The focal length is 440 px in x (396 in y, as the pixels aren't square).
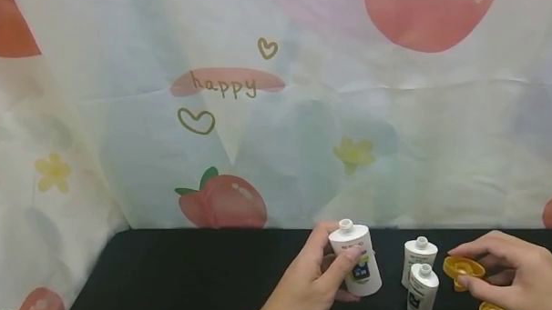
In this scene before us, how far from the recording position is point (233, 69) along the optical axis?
59.3 centimetres

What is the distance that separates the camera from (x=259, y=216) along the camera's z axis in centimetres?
76.5

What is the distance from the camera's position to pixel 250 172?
0.71 meters

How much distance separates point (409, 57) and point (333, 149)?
184 mm

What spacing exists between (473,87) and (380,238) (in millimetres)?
313

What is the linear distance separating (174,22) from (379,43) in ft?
0.84

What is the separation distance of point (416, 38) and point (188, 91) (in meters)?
0.32

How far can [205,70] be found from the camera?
602 millimetres

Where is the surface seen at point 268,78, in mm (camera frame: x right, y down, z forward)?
(-9, -114, 601)

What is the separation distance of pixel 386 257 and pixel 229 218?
0.909 ft

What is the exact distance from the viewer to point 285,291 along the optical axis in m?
0.44

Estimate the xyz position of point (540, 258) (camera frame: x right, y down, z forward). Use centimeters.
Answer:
(25.6, 11.2, 39.8)

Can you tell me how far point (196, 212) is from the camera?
0.76 meters

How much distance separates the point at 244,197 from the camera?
2.450 feet

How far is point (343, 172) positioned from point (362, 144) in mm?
64

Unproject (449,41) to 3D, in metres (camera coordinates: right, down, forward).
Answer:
(0.207, -0.151, 0.512)

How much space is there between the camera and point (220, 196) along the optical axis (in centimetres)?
74.4

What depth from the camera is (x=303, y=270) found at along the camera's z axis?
17.36 inches
